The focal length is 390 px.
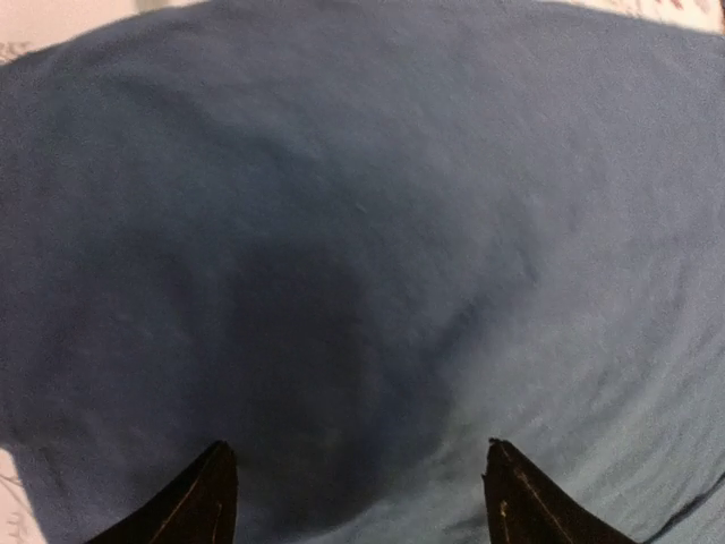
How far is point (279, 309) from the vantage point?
103 mm

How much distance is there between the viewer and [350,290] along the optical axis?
4.17 inches

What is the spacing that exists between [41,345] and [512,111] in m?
0.171

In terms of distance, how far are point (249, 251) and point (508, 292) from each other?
7.7 centimetres

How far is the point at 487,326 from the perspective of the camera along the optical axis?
0.111 meters

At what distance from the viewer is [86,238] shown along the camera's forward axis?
0.095m

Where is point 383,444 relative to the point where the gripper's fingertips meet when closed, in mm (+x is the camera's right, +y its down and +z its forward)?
(7, 1, 12)

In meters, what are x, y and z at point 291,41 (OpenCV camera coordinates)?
(-0.021, -0.070, 0.105)

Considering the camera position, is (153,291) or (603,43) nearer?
(153,291)

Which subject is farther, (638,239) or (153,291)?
(638,239)

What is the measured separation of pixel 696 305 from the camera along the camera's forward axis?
12.4 centimetres

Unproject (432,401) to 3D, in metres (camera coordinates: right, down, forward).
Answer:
(0.022, 0.040, 0.108)

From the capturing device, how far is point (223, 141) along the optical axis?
0.334ft

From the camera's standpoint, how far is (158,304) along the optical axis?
0.098 m

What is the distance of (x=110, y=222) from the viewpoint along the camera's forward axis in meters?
0.097

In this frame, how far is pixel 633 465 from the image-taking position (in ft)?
0.388

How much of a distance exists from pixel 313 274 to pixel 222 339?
3.1 centimetres

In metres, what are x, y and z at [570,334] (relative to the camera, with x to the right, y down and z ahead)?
(0.070, 0.023, 0.114)

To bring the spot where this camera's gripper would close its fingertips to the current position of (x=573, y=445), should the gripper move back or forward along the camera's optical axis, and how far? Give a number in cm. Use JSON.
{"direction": "forward", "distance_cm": 2.0}

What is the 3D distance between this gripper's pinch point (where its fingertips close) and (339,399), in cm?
1.9

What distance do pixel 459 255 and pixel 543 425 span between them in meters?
0.065

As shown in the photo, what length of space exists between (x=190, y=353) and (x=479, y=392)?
8.6 centimetres

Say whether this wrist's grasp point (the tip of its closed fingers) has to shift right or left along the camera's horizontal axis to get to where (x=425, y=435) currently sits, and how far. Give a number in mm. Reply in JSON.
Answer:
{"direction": "right", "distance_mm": 20}

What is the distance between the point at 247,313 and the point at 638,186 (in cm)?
14.8

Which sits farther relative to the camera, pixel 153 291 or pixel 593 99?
pixel 593 99
